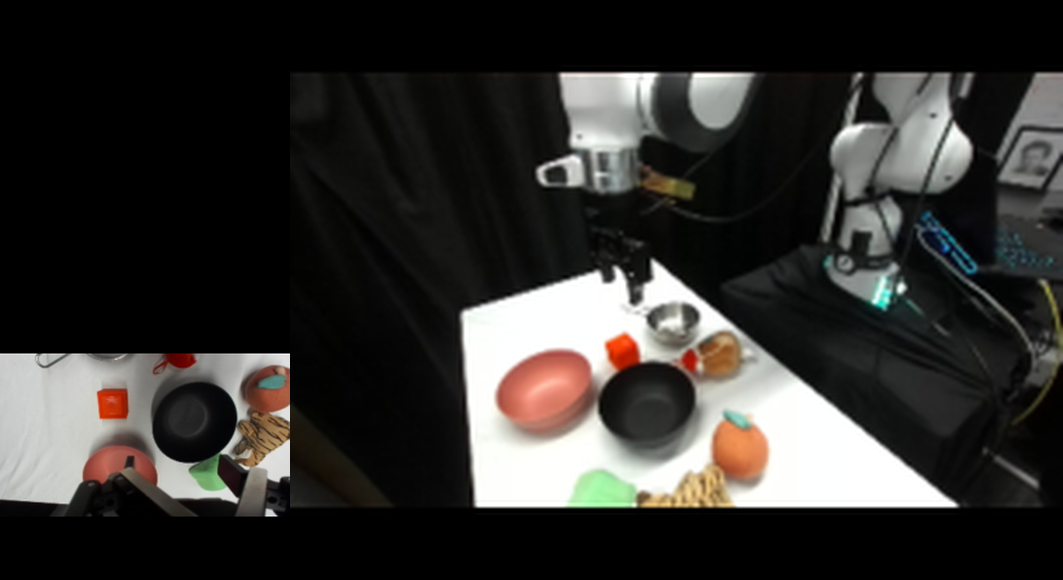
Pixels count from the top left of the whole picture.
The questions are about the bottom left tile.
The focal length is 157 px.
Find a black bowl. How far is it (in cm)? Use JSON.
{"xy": [194, 421], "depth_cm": 38.5}
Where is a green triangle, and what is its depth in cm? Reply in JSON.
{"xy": [207, 473], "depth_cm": 39.1}
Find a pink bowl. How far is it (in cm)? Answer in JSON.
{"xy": [119, 464], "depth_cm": 42.2}
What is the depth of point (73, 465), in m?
0.422
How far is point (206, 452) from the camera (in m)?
0.361
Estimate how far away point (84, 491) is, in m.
0.092
